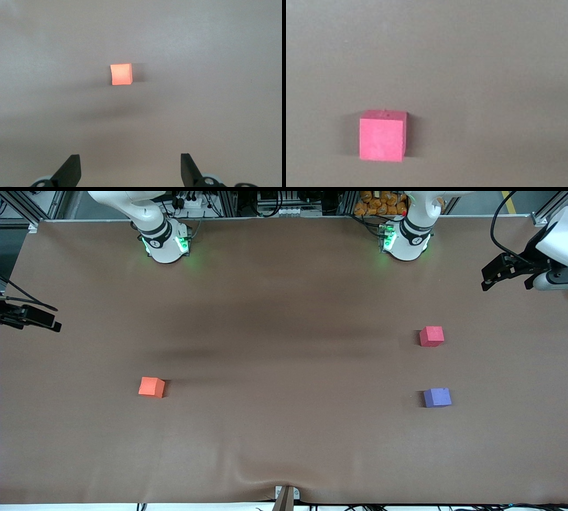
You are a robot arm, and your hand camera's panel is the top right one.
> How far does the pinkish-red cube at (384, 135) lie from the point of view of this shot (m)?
0.586
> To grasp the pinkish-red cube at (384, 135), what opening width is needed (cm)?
6.5
